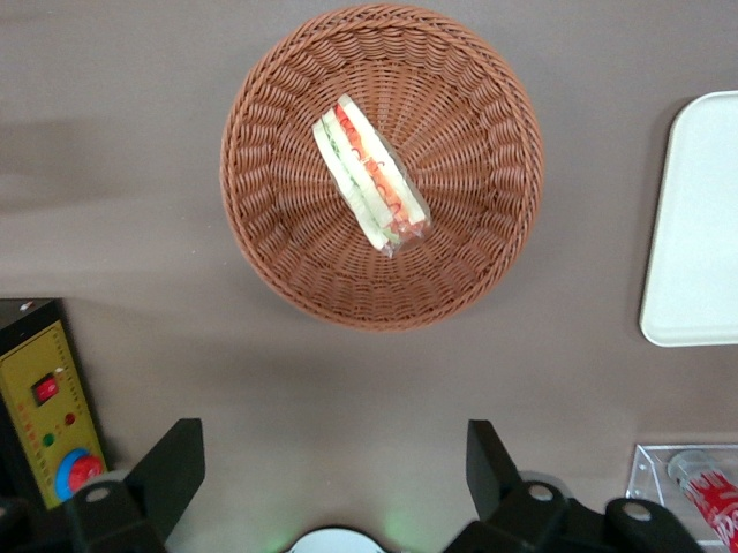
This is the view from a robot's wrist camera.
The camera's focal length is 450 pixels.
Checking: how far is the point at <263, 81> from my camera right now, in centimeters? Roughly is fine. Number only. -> 38
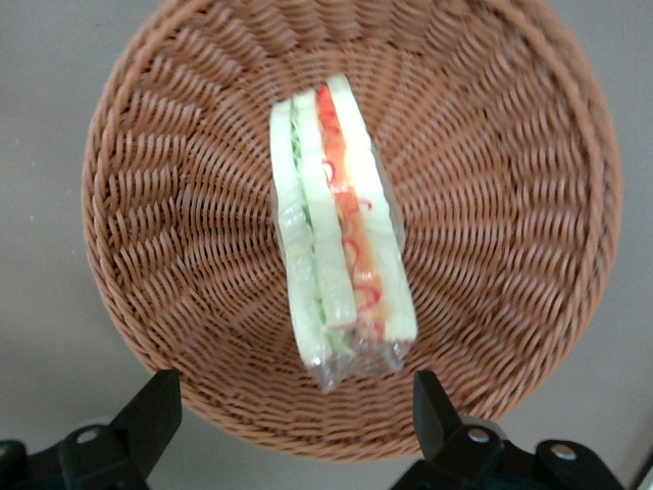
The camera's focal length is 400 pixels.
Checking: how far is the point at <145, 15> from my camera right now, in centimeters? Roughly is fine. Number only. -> 25
